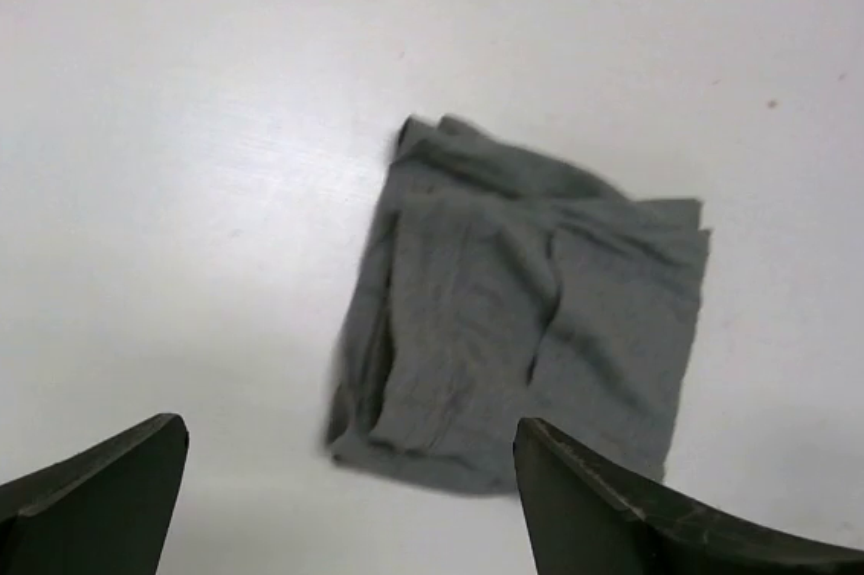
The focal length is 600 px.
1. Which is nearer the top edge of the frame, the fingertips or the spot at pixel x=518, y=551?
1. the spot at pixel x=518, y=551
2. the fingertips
2.
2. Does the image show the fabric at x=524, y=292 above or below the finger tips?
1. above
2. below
1.
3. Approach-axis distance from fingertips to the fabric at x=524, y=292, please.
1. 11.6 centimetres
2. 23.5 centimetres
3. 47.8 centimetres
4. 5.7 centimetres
2.
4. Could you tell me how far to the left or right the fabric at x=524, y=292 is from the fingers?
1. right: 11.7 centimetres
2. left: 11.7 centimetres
1.
